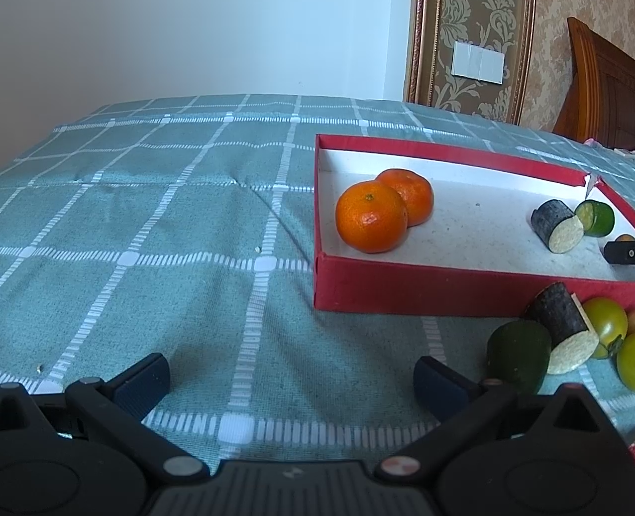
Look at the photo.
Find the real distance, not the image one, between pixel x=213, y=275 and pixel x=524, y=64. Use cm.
105.3

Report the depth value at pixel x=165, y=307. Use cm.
18.0

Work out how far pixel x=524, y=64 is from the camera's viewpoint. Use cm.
82.4

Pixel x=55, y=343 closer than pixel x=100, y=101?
Yes

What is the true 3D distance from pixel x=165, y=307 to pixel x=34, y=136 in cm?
84.5

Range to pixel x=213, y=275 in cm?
20.3

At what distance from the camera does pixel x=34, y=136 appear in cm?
67.4

